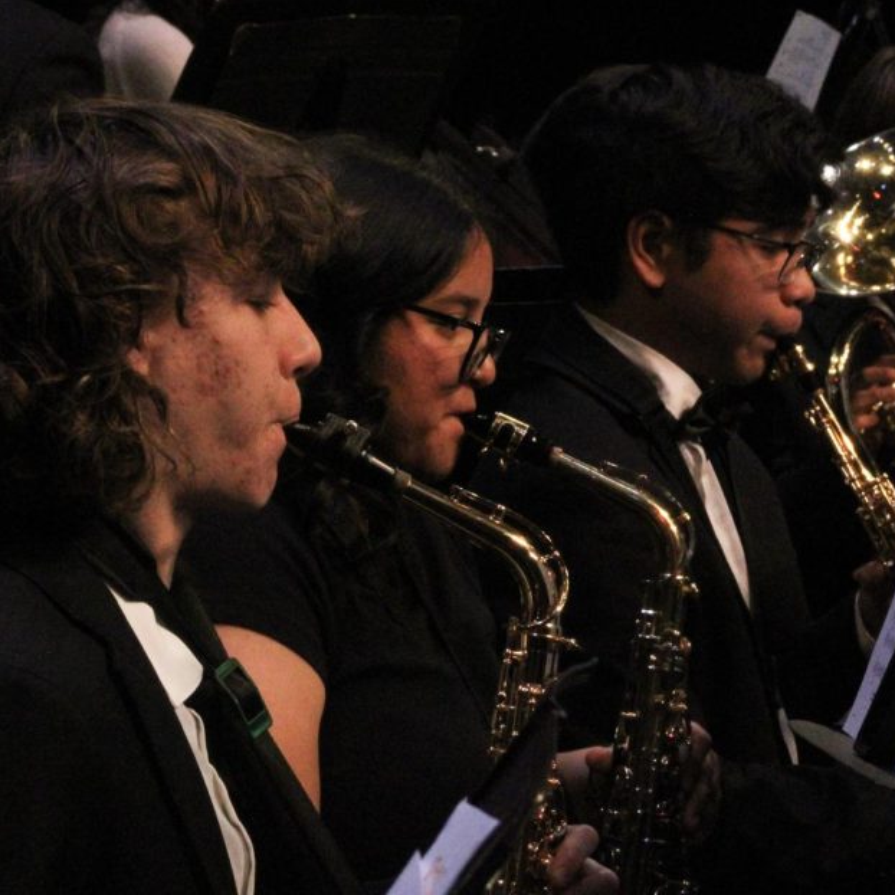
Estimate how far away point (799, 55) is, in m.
8.734
